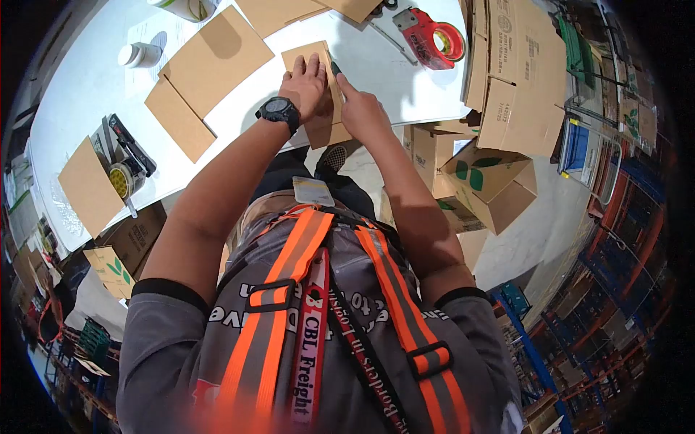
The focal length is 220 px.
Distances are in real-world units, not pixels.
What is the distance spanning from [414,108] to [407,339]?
1.493ft

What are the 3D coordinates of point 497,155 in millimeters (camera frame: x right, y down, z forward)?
(630, -263, 716)

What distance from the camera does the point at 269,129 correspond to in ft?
0.905

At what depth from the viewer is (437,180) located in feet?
3.064

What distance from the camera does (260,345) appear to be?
135mm

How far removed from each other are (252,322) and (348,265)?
13.1 centimetres

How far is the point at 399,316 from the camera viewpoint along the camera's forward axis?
199 millimetres

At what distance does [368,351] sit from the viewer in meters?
0.161

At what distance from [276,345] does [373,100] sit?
0.335 meters

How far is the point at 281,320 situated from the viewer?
0.496 ft

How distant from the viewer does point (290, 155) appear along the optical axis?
2.406ft

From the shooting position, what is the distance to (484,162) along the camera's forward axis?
0.761 m

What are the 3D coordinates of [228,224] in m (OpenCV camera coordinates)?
(-0.139, 0.005, 0.246)

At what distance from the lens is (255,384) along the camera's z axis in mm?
109

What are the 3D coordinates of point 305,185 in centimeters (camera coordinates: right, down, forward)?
(-7.1, -6.4, 41.1)
